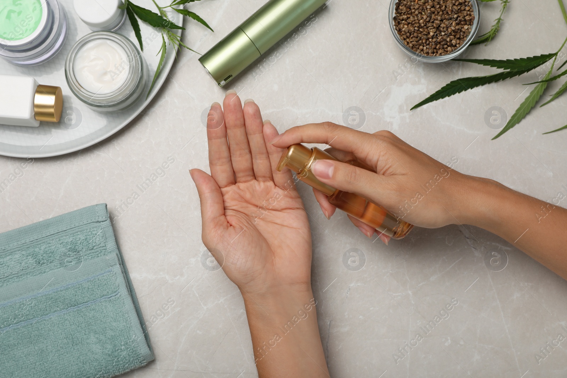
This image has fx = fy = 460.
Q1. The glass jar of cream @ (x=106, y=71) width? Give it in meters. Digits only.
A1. 0.072

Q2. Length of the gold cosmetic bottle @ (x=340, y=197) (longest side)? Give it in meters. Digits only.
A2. 0.118

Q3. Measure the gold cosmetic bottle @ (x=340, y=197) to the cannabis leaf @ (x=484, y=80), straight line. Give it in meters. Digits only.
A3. 0.186

